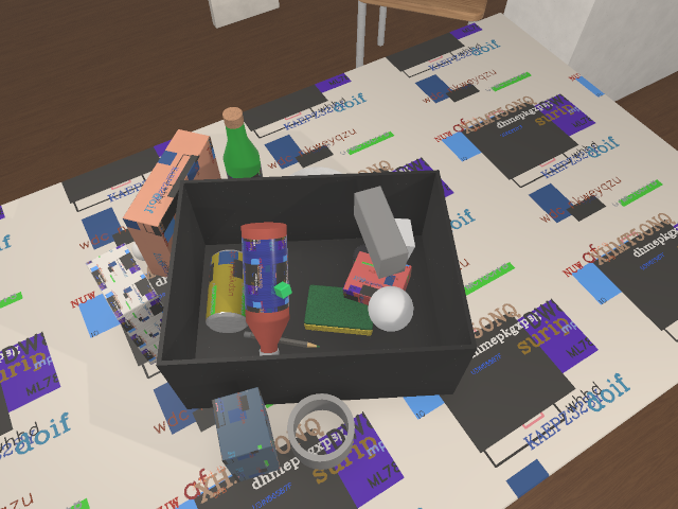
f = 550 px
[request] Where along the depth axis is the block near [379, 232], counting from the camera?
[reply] ~77.8 centimetres.
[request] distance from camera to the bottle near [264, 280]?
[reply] ~78.7 centimetres.
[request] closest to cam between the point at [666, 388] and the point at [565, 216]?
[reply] The point at [666, 388].
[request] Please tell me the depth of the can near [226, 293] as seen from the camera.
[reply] ~84.5 centimetres.
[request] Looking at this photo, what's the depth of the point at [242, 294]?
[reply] ~85.7 centimetres.
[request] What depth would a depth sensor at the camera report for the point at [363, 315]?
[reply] ~87.0 centimetres.
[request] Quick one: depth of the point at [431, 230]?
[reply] ~90.2 centimetres.
